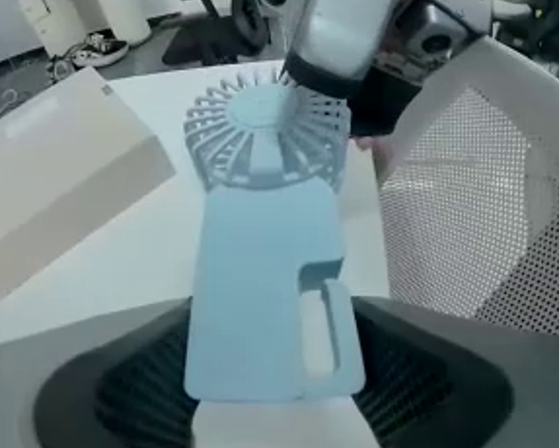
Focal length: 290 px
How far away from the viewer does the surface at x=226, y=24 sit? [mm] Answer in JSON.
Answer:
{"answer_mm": 1231}
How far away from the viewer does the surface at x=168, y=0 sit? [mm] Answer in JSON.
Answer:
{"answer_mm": 1851}
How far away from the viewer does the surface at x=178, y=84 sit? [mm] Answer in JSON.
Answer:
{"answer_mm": 417}
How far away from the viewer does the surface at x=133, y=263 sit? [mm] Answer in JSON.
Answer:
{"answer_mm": 250}
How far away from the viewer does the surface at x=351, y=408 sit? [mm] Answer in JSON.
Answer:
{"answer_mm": 174}
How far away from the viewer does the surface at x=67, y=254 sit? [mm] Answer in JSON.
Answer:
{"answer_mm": 261}
